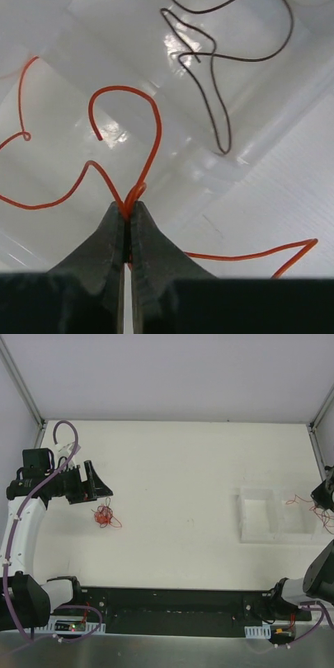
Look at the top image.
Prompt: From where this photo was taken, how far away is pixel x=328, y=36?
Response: Estimated at 23.5 cm.

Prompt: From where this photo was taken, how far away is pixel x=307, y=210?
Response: Estimated at 30.6 cm.

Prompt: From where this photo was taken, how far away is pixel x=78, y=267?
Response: Estimated at 7.8 cm.

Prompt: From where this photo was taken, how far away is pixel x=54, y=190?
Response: Estimated at 28.7 cm.

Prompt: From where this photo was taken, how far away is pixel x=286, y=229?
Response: Estimated at 31.1 cm.

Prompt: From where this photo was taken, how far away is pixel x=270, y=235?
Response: Estimated at 31.3 cm.

